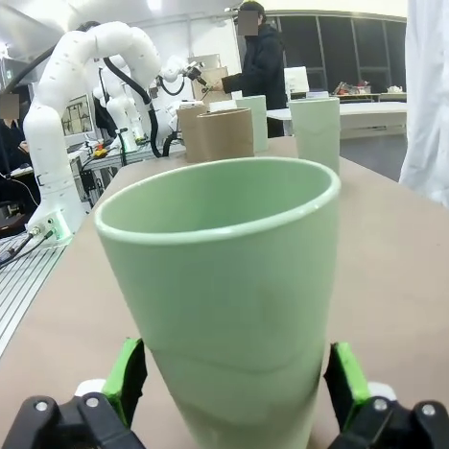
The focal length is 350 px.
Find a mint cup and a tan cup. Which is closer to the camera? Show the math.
Mint cup: pixel (221, 248), depth ~ 7.6 cm
Tan cup: pixel (225, 129), depth ~ 50.2 cm
Compare the depths: 7.6 < 50.2
Answer: mint cup
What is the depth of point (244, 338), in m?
0.089
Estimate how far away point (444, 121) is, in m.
0.596
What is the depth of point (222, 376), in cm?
9.8
